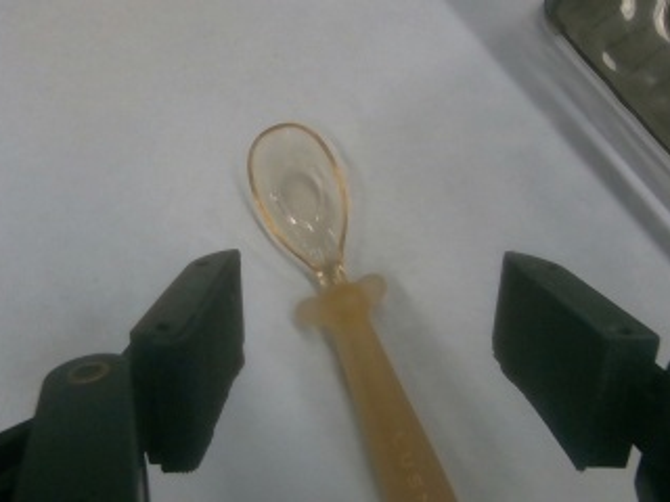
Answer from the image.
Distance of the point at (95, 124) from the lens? Somewhere near 151 millimetres.
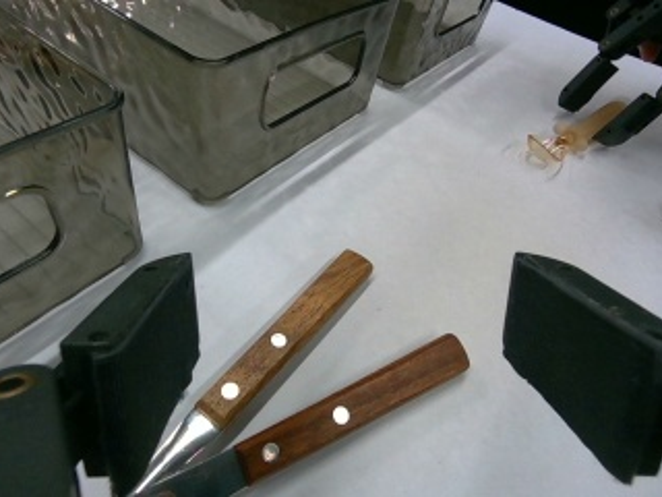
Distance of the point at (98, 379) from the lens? Somewhere near 62 millimetres.
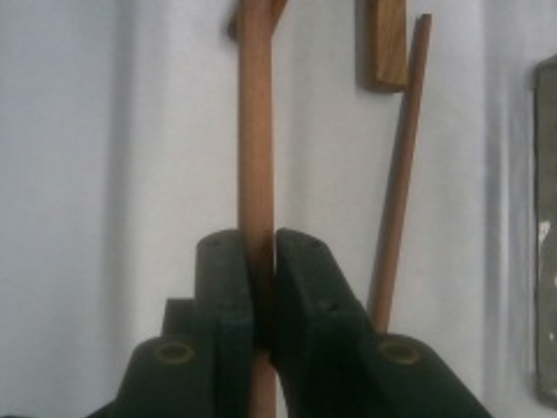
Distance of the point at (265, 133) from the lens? Somewhere near 92 millimetres.
